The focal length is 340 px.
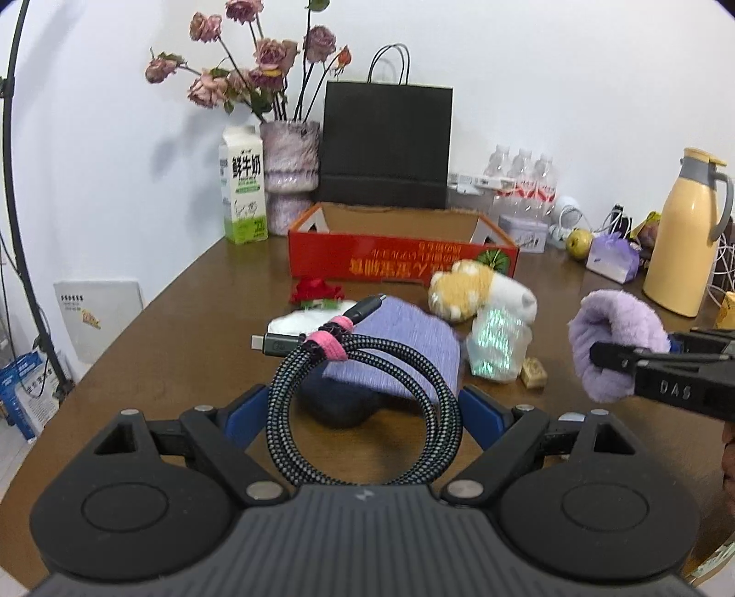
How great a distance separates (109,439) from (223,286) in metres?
0.421

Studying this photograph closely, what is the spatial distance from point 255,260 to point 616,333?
1.721ft

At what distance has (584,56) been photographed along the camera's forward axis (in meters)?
0.573

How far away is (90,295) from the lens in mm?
847

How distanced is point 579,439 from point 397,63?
2.632 feet

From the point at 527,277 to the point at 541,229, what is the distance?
0.202 meters

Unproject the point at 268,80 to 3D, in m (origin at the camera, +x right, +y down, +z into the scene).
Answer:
(-0.166, -0.390, 0.480)

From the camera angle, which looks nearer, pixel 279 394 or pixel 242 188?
pixel 279 394

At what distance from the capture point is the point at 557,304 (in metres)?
0.454

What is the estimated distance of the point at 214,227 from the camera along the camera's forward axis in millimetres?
789

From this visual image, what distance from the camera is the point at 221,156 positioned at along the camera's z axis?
58.4 centimetres

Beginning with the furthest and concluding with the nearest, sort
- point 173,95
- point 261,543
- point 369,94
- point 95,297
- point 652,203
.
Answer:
point 95,297
point 652,203
point 173,95
point 369,94
point 261,543

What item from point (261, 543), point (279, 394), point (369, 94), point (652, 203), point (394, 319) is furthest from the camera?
point (652, 203)

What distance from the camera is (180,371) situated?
0.289 meters

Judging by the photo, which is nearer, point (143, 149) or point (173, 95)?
point (173, 95)

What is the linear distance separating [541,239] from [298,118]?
0.572m

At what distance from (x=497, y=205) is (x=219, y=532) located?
806mm

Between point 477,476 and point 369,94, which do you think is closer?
point 477,476

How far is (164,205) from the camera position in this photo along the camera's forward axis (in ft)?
2.478

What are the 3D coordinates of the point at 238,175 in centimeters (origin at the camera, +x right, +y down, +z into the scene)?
(-24.0, -24.7, 58.3)

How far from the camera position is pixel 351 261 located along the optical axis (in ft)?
1.541

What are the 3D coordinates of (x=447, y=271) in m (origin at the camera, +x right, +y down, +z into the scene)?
(0.114, -0.049, 0.467)

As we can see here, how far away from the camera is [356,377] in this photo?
0.799 feet
